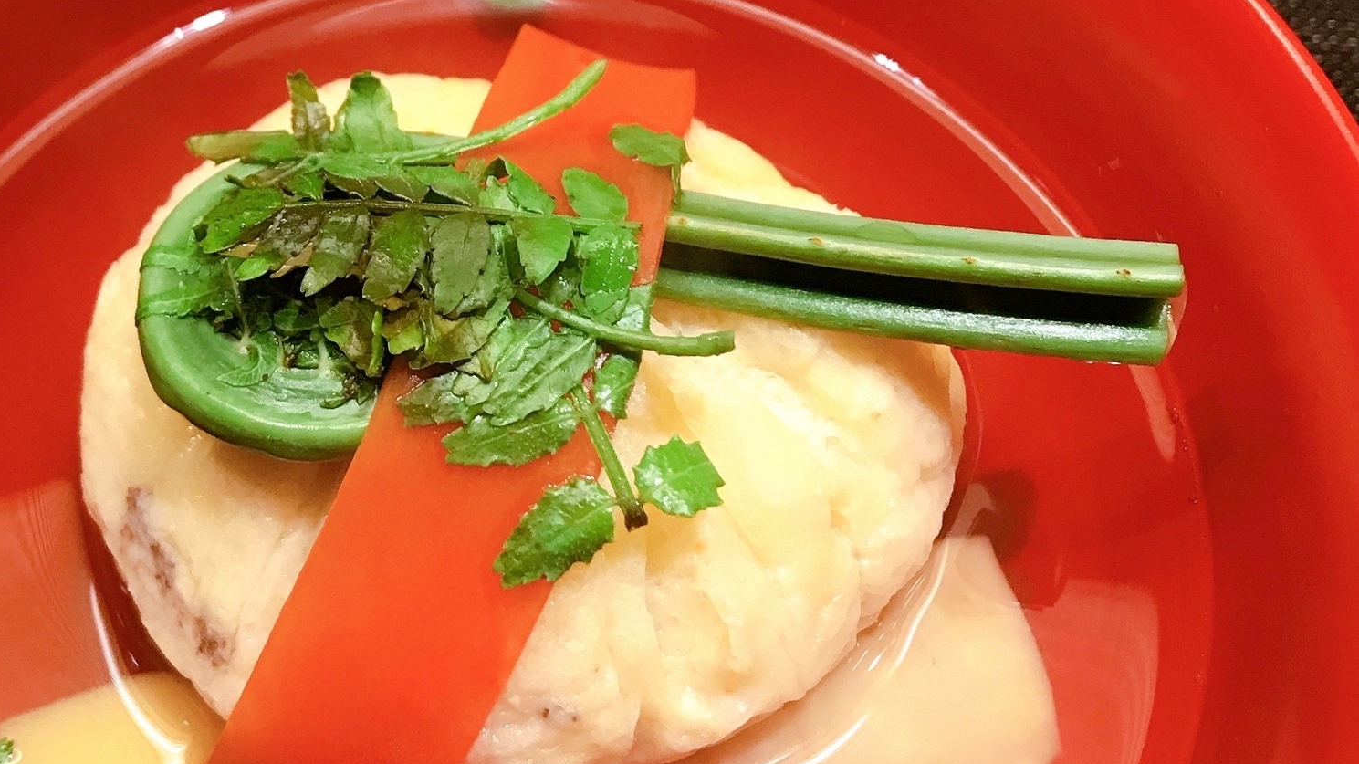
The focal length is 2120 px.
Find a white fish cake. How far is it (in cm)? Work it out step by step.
Location: (649, 589)
Edges: (104, 521), (944, 506)
Apparent size = √((944 − 104)² + (521 − 506)²) = 840 px
True size ≈ 5.8 cm
Distance from the camera = focal length × true size / apparent size = 2120 × 5.8 / 840 = 14.6 cm
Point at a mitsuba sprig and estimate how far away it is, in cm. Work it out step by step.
Location: (444, 294)
Edges: (192, 143), (722, 486)
Apparent size = √((722 − 192)² + (486 − 143)²) = 631 px
True size ≈ 4.2 cm
Distance from the camera = focal length × true size / apparent size = 2120 × 4.2 / 631 = 14.1 cm
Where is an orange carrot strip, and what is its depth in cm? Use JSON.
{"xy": [426, 549], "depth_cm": 13.8}
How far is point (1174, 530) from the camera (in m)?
0.159
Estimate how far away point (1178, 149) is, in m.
0.162
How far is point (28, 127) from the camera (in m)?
0.183
